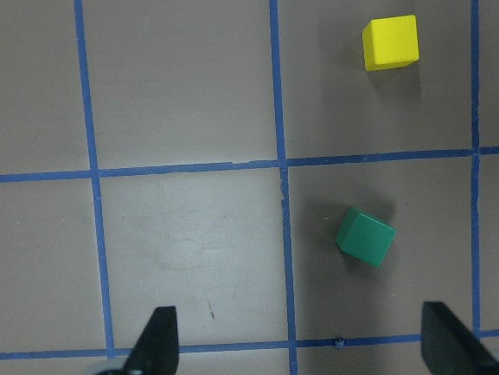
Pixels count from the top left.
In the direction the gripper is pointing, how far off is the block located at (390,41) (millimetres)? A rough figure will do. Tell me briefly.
302mm along the approach axis.
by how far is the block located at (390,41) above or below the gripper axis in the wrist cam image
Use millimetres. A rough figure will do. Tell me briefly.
Around 165mm up, I think.
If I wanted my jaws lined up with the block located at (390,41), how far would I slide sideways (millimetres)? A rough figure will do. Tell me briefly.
Approximately 123mm right.
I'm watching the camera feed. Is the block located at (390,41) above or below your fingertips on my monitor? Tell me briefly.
In the image, the block located at (390,41) is above the fingertips.
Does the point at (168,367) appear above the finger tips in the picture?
No.
